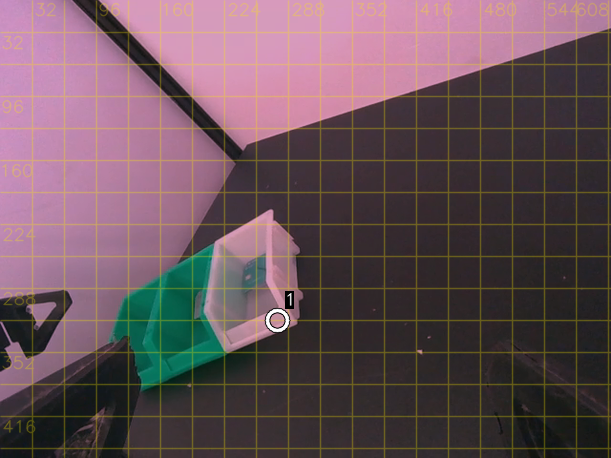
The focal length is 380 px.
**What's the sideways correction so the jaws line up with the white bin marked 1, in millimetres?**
left: 40

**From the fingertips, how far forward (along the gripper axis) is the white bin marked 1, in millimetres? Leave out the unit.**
316

